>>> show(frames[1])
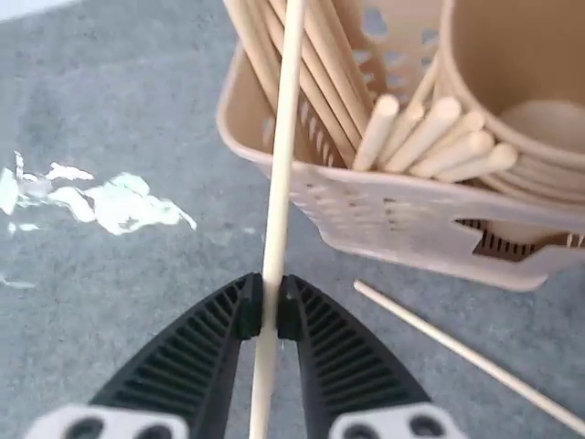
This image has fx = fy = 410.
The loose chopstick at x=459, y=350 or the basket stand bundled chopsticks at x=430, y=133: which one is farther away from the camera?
loose chopstick
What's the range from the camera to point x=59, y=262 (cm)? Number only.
35.0
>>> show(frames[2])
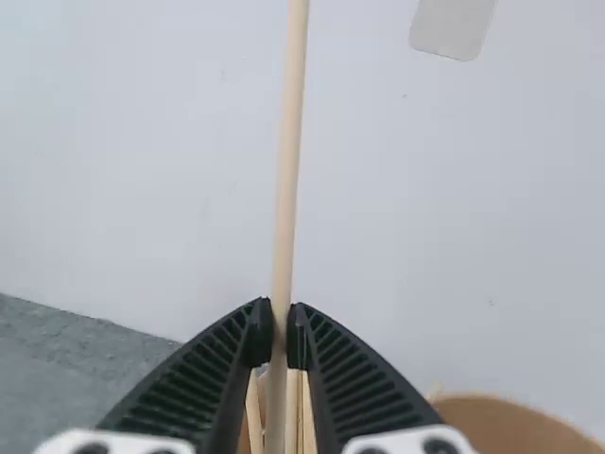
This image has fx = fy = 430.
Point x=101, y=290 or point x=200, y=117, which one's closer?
point x=200, y=117
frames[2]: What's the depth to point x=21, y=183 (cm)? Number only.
46.9
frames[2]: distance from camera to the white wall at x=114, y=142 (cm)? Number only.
43.1
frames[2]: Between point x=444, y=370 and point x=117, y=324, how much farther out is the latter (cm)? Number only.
6.6
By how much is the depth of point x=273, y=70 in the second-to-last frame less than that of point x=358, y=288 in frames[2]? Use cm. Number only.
26.4
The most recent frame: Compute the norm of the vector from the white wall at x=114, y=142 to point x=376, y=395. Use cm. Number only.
42.2
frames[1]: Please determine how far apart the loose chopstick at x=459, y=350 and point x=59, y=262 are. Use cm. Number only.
31.9
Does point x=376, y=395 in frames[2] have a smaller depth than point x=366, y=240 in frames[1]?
Yes.
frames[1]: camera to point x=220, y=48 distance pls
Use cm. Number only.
37.4
